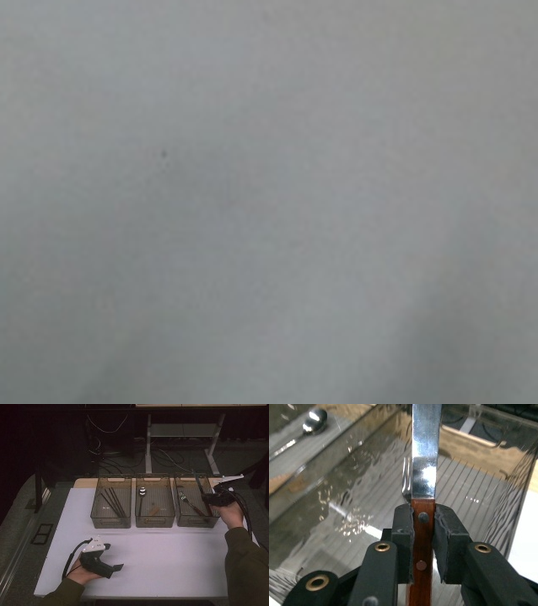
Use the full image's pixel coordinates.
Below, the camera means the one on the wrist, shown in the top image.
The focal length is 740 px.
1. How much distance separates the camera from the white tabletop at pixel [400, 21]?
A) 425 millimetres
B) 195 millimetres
B)
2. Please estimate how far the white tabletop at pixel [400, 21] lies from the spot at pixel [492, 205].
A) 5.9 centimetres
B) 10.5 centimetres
A)
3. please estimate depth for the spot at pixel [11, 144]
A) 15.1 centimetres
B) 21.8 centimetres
A)
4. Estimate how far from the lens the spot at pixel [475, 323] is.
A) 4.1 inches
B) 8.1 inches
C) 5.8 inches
C)
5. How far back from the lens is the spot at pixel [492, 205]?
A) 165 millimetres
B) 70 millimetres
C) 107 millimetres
A)
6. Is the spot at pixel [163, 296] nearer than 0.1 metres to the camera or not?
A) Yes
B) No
B)
